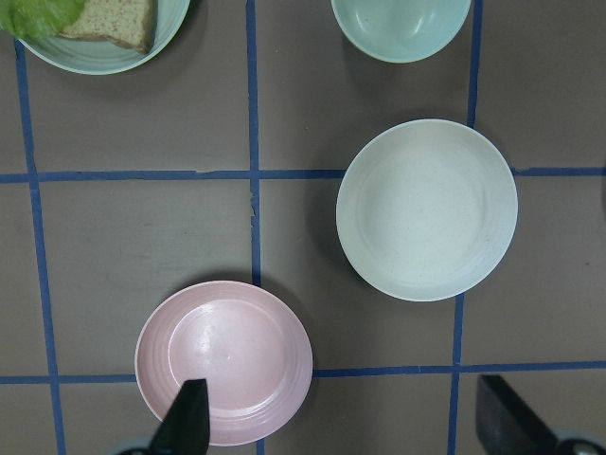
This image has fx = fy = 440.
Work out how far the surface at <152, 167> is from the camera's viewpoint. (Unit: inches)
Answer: 19.3in
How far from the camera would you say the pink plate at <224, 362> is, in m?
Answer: 0.534m
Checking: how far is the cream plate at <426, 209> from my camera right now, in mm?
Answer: 504mm
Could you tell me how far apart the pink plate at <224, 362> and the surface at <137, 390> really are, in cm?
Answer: 11.3cm
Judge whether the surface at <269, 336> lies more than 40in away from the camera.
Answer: no
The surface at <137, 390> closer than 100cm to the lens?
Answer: yes
